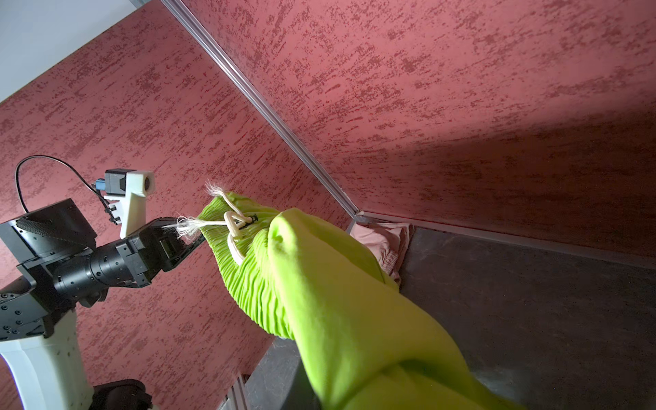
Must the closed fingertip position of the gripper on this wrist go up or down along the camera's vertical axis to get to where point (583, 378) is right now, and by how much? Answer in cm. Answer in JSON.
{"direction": "down", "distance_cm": 19.7}

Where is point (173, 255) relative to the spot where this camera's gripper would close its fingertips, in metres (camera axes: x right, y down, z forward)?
(-0.225, 0.028, 0.250)

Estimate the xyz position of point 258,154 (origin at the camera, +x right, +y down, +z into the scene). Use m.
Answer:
(-0.242, -0.154, 0.849)

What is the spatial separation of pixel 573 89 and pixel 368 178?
0.510 meters

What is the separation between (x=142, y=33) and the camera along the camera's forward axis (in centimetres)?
67.5

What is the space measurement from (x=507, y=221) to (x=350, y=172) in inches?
18.11

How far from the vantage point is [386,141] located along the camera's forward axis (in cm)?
56.4

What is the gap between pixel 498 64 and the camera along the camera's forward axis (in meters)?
0.307

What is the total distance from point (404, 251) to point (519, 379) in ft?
1.157

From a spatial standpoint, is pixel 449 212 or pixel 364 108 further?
pixel 449 212

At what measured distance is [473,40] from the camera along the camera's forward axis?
0.305 m

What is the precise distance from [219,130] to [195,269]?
446 mm

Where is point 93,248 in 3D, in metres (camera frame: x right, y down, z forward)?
(-0.329, 0.067, 0.327)

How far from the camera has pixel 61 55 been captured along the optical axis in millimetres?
595

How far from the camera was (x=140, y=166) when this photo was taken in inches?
26.80

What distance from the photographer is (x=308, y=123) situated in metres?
0.741

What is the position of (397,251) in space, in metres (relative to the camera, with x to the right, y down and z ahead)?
(0.220, 0.148, 0.694)

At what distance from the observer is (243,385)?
806mm

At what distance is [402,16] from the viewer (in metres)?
0.334

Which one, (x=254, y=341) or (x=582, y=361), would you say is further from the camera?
(x=254, y=341)

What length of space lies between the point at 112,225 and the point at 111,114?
29.4cm

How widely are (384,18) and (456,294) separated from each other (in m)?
0.540

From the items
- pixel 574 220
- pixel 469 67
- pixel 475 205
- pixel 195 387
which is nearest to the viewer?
pixel 469 67

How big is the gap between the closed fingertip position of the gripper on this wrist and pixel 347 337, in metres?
0.015

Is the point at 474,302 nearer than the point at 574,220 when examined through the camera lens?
No

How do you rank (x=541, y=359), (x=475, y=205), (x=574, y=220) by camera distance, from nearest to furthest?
1. (x=541, y=359)
2. (x=574, y=220)
3. (x=475, y=205)

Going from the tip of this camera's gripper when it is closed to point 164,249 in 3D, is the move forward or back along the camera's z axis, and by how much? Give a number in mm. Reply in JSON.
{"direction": "forward", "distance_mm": 236}
